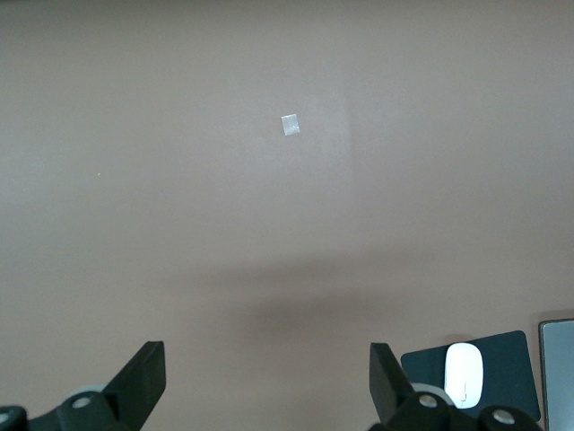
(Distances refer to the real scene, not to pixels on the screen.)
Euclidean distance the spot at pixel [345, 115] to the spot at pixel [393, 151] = 9.3 cm
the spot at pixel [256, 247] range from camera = 56.9 cm
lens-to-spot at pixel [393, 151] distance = 54.0 cm
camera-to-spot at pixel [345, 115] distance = 53.7 cm
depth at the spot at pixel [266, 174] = 55.4 cm
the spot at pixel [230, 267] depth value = 57.5 cm
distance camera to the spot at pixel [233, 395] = 60.3 cm
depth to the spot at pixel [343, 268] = 56.7 cm
